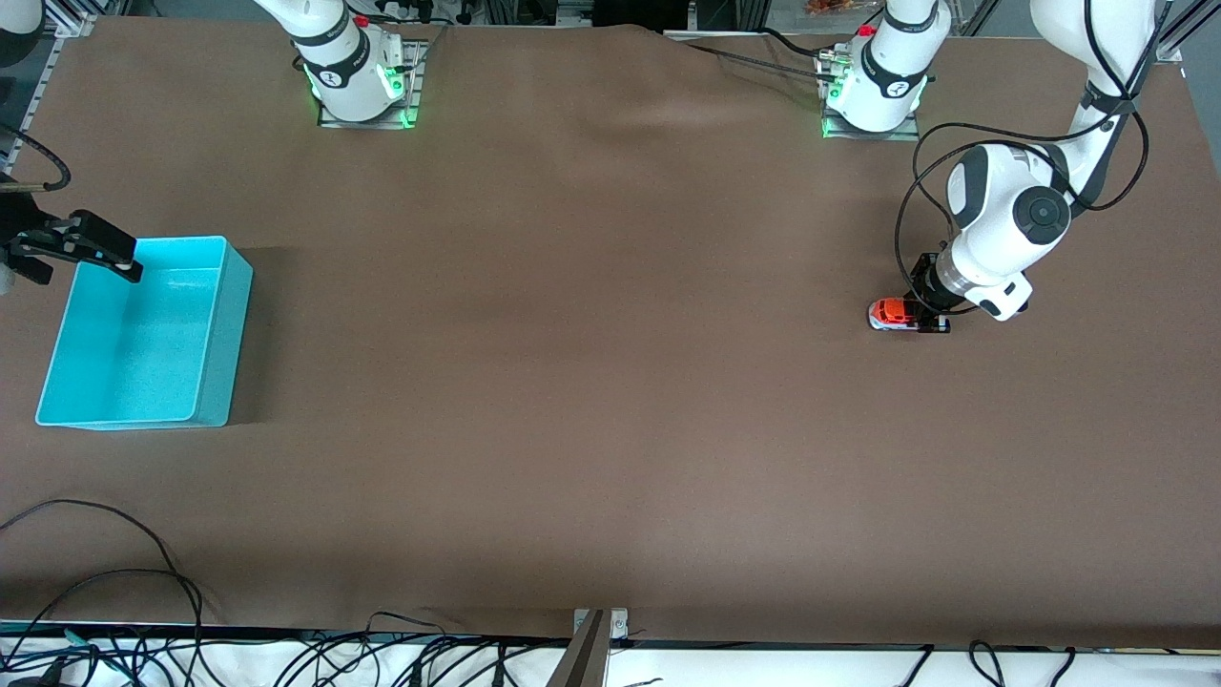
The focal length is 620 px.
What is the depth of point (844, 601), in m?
0.967
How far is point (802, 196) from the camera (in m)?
1.198
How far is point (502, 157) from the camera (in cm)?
122.7
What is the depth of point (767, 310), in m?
1.125
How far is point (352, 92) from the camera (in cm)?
119.5
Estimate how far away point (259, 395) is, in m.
1.076
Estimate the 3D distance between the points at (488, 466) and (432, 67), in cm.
83.9
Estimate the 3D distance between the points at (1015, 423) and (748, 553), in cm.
51.7
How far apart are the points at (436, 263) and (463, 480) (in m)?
0.403
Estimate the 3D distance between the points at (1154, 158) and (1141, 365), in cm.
45.1
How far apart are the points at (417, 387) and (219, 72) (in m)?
0.826
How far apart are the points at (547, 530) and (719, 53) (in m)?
0.998
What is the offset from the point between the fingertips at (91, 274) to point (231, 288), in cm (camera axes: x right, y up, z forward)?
-11.4, 2.3, 43.2
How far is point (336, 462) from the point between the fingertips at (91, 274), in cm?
47.5
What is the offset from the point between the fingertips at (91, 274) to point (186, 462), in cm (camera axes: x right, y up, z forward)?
-15.7, -27.2, 37.9
